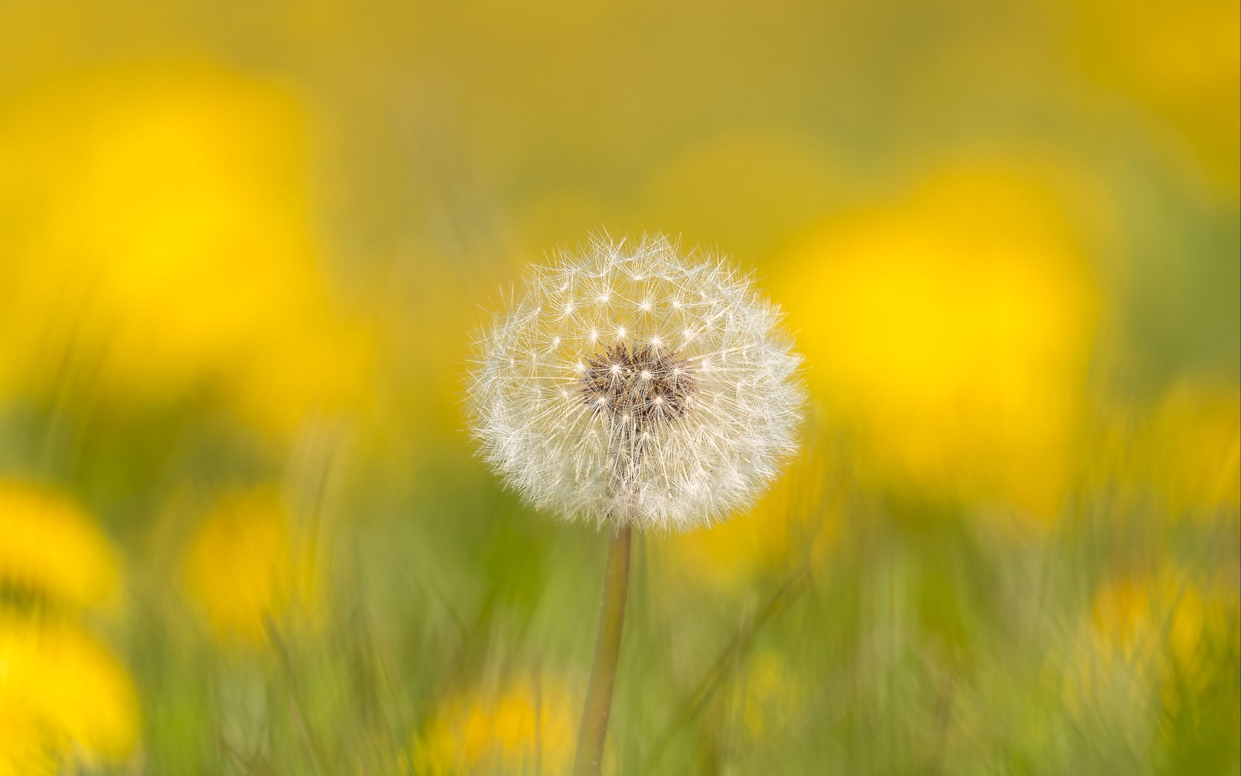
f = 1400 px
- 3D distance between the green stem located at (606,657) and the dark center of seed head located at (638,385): 42 mm
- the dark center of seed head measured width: 15 mm
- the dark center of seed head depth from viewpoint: 189 mm
